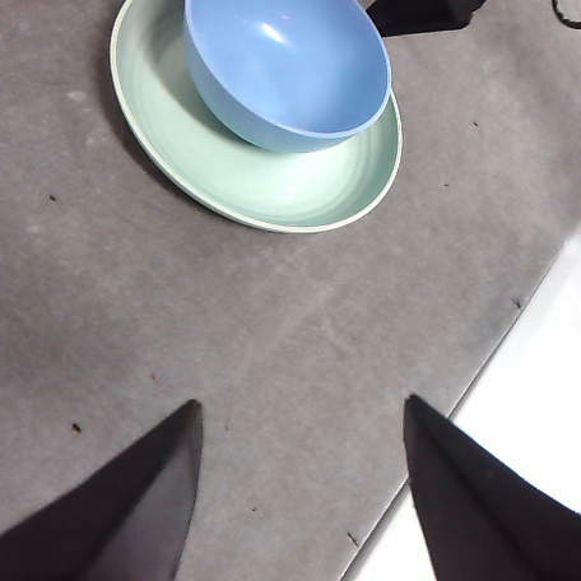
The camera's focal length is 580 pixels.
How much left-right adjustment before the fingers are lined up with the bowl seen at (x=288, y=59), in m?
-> Left by 0.013 m
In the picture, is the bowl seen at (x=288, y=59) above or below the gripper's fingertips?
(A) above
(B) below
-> A
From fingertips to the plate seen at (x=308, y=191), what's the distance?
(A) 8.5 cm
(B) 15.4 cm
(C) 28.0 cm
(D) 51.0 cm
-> C
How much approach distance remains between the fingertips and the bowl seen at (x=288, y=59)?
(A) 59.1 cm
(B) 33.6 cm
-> B
